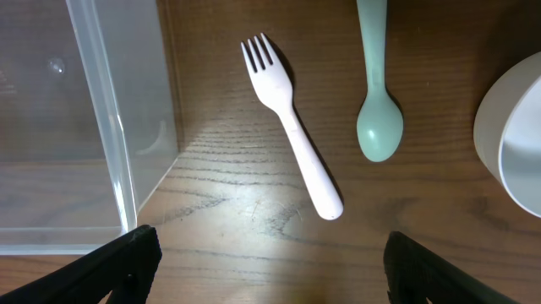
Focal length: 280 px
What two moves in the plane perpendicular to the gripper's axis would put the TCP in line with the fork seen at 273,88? 0.3 centimeters to the right, 3.1 centimeters up
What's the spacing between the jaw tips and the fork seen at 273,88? roughly 12.7 centimeters
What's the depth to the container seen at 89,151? roughly 23.0 centimeters
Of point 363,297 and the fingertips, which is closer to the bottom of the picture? point 363,297
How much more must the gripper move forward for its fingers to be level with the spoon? roughly 11.9 centimeters
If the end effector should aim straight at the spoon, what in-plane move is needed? 8.1 centimeters to the right, 0.8 centimeters up
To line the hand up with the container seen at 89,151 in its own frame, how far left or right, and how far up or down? 15.2 centimeters to the left, 2.5 centimeters down
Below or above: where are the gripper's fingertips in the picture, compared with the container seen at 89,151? below
